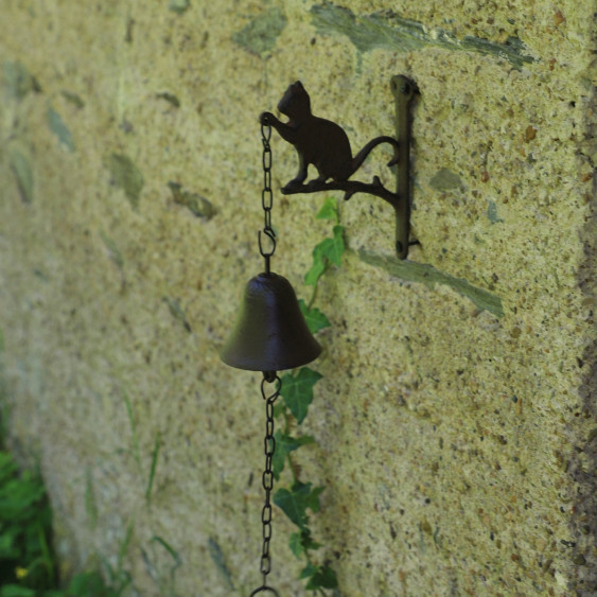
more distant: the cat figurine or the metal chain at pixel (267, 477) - The metal chain
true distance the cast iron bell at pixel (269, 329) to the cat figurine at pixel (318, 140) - 17.0cm
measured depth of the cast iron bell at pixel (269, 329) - 103.0cm
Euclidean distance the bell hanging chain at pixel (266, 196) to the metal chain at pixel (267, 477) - 29.5cm
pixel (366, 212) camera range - 105.1cm
